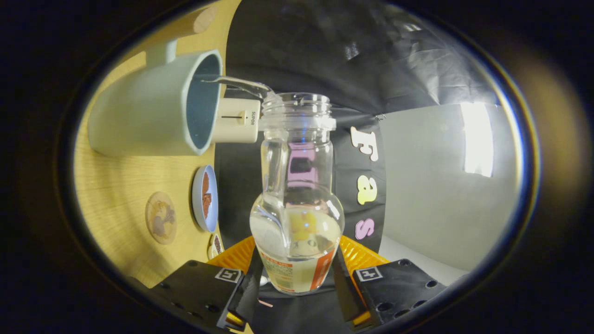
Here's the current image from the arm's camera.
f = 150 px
Input: From the camera, how far is the spot at (326,70)?
Output: Estimated at 65.0 centimeters.
Input: The spot at (326,70) to the spot at (364,274), how far?
Output: approx 93.2 centimeters
Input: How far does the spot at (323,206) lie from the point of view of this shot?
Output: 8.4 centimeters or so.
Input: Tell me the distance between the camera and the spot at (289,194).
Output: Estimated at 8.2 centimeters.
Input: Which would the camera see as farther away: the spot at (349,176) or the spot at (397,164)?
Output: The spot at (397,164), I'd say.
Input: In the actual world, the spot at (323,206) is how far from the spot at (289,194)?
Output: ~2.1 centimeters
